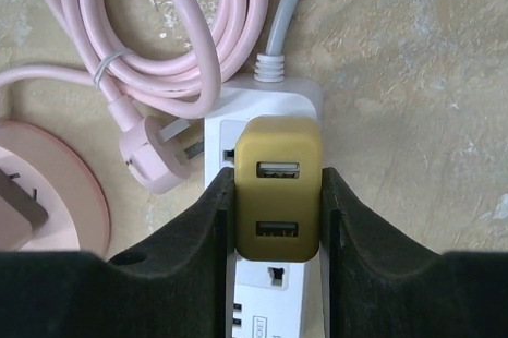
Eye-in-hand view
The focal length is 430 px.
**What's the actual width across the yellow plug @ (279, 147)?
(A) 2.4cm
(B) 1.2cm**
(A) 2.4cm

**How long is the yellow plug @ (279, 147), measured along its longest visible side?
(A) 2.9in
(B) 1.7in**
(B) 1.7in

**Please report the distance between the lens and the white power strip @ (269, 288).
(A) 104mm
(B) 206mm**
(B) 206mm

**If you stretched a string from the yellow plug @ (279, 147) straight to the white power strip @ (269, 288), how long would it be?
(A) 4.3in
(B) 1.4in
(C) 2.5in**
(A) 4.3in

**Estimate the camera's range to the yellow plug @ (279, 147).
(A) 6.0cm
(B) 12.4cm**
(B) 12.4cm

